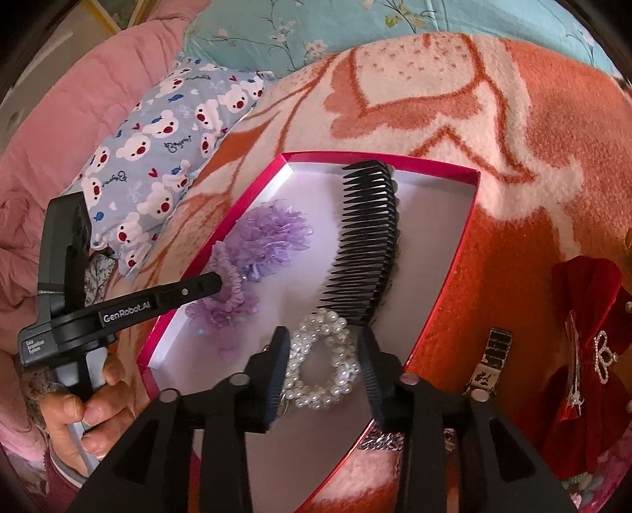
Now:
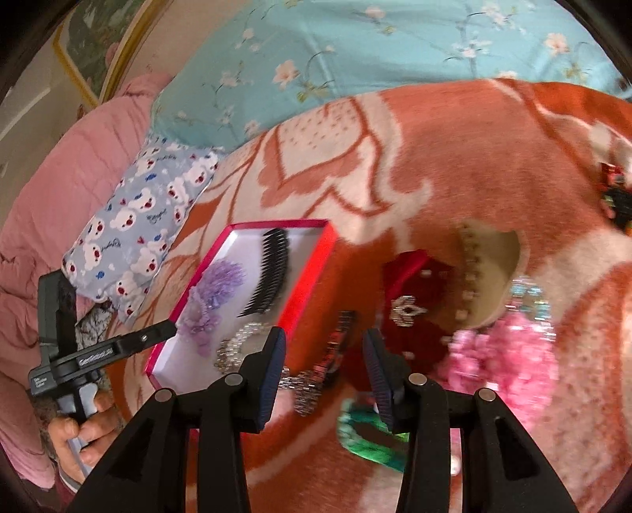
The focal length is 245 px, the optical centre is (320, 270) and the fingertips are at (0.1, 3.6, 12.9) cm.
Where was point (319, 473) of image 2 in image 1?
out of view
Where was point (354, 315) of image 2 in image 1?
[511, 338]
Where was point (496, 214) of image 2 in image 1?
out of view
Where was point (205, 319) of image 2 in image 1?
[237, 301]
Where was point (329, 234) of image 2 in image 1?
[475, 193]
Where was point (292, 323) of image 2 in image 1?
[421, 337]
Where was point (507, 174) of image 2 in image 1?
out of view
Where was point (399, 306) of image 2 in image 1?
[598, 348]
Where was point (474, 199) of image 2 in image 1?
[629, 206]
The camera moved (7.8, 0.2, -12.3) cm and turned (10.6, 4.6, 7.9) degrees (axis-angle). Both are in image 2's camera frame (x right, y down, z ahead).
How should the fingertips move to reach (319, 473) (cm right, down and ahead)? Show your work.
Match in image 1: out of view, so can't triangulate
Estimated depth ≈ 13.3 cm
Right of the camera ≈ -0.1 cm
Down from the camera ≈ 14.9 cm
From the fingertips = (right, down, depth) - fingertips = (-0.1, 14.9, 13.3) - (0.1, 3.6, 12.9) = (-0.2, 11.3, 0.4) cm
Between the fingers? no
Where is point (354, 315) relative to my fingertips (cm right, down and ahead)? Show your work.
Match in image 1: (511, 338)
Lens distortion: too large to triangulate
Estimated depth ≈ 23.2 cm
Right of the camera = (x - centre x) × depth / focal length = (354 - 320) × 23.2 / 245 = 3.2 cm
Down from the camera = (y - centre y) × depth / focal length = (315 - 270) × 23.2 / 245 = 4.3 cm
From the fingertips = (right, down, depth) - fingertips = (3.2, 4.3, 23.2) - (0.1, 3.6, 12.9) = (3.1, 0.7, 10.3) cm
Between the fingers? no
